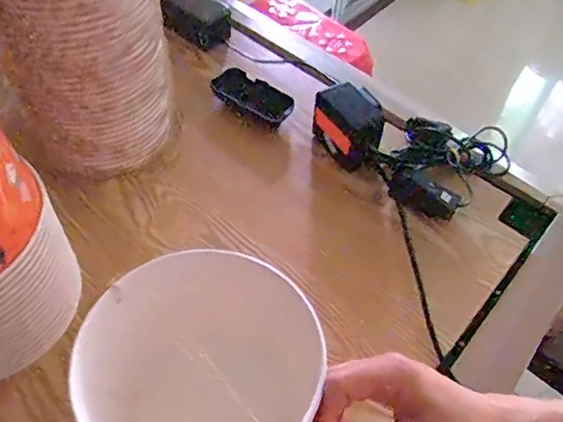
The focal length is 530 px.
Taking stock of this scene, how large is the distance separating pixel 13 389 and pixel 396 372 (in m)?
0.33

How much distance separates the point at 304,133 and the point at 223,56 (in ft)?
0.55

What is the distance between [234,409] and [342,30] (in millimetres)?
890

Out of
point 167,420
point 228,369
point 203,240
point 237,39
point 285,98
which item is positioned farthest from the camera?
point 237,39

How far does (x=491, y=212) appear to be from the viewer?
60.5 centimetres

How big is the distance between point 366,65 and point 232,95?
0.52 meters

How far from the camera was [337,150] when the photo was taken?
62.9cm

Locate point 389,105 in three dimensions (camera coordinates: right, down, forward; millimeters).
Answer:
(156, -152, 768)

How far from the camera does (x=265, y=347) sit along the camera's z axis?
0.43 meters

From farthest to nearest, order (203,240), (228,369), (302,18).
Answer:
(302,18)
(203,240)
(228,369)

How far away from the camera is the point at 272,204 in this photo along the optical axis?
615 millimetres

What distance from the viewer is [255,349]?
1.409 ft

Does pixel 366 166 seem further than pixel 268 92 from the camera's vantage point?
No

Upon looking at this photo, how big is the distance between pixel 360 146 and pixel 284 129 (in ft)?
0.35

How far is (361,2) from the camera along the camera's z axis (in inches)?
92.72

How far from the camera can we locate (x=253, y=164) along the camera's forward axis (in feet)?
2.12

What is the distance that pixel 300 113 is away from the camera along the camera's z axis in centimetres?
68.3

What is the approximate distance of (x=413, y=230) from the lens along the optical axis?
1.926ft

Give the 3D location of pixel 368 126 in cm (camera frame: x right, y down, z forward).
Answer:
(9.9, -9.6, 60.3)

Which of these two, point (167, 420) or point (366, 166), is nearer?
point (167, 420)

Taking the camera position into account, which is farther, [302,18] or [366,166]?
[302,18]

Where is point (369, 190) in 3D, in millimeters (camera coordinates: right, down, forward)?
(100, -23, 603)

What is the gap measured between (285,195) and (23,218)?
12.02 inches
